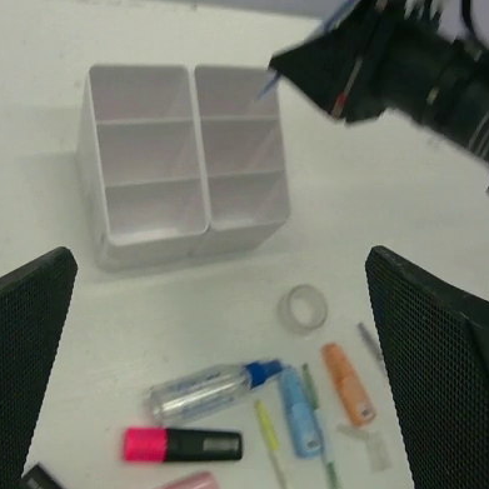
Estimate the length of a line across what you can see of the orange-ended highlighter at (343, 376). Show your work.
Actual size: about 8.5 cm
Endpoints: (327, 344), (367, 423)
Size in pixels = sqrt((367 - 327)^2 + (423 - 344)^2) = 89 px
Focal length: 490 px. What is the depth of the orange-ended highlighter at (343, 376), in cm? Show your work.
Distance from the camera = focal length * actual size / size in pixels = 490 * 8.5 / 89 = 46.8 cm
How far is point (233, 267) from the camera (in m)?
0.531
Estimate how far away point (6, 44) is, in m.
0.558
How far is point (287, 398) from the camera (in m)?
0.474
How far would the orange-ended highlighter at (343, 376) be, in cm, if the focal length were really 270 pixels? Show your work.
Distance from the camera = focal length * actual size / size in pixels = 270 * 8.5 / 89 = 25.8 cm
